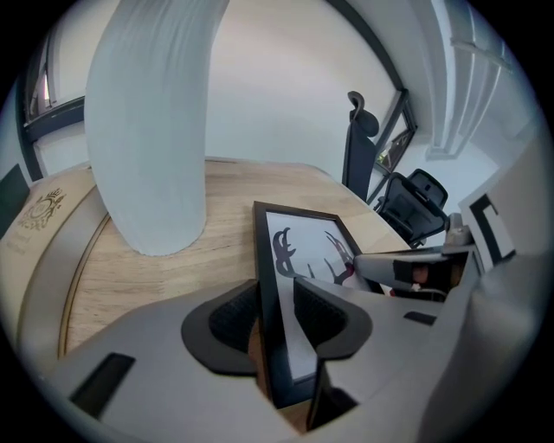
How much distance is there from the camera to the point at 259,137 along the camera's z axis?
63.0 cm

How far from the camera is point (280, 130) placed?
2.115 feet

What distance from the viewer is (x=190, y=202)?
93 millimetres

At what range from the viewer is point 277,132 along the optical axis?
651 millimetres

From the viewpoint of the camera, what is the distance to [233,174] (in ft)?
0.82

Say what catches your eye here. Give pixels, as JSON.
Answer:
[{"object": "tall white vase", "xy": [148, 131]}]

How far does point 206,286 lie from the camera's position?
0.304 feet

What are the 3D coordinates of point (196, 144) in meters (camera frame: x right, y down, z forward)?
(-0.054, -0.050, 0.074)

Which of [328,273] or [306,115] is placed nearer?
[328,273]

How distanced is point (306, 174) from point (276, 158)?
44.4cm

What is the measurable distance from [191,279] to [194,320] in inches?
2.02

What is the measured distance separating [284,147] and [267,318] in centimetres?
81.7

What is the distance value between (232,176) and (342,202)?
26.4cm

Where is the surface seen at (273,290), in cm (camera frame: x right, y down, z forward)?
(-0.1, 6.3, 10.4)

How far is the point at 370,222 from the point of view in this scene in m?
0.28

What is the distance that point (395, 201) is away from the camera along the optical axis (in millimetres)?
732

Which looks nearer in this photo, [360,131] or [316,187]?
[316,187]

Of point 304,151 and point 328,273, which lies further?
point 304,151
